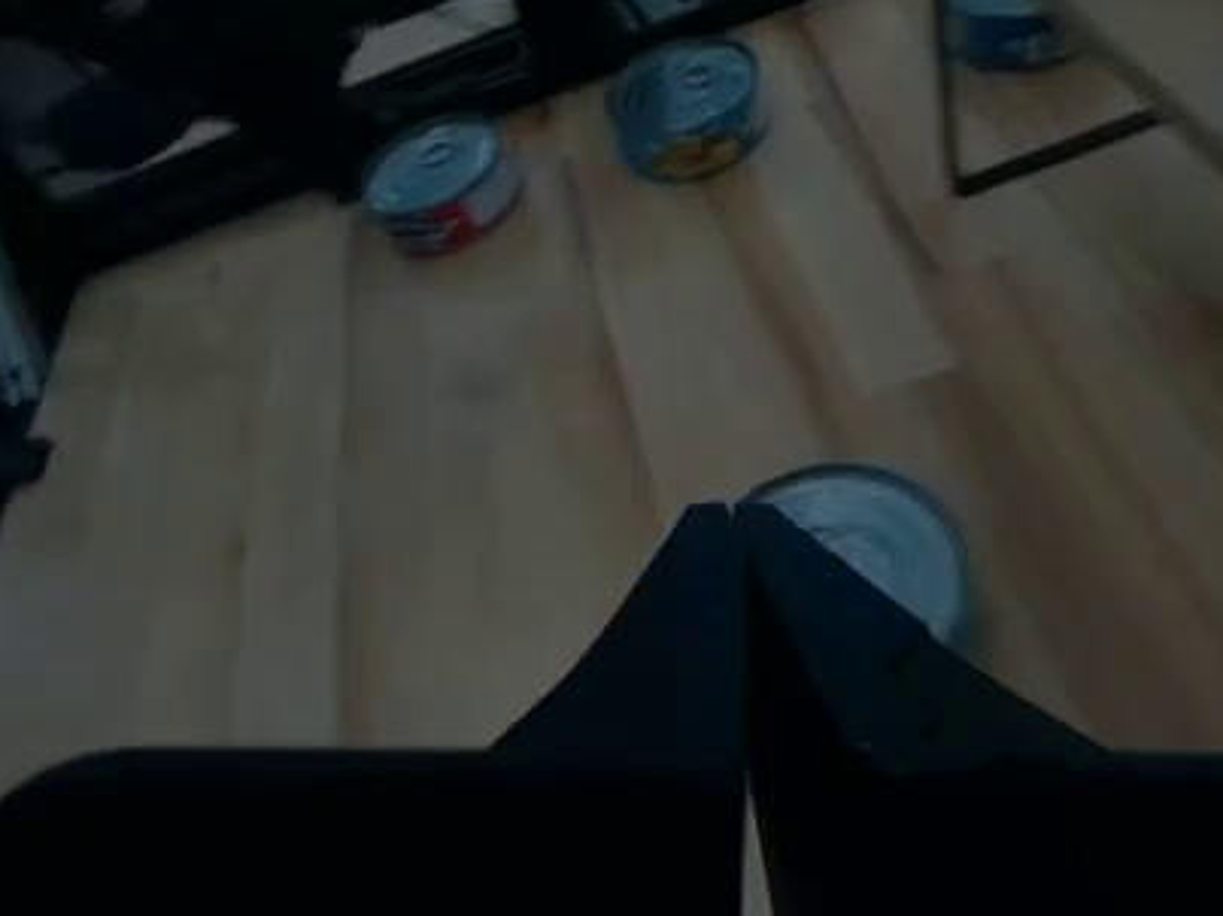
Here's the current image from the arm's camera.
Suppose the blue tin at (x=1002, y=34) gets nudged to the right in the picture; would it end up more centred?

No.

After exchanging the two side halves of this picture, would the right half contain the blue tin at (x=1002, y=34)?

No.

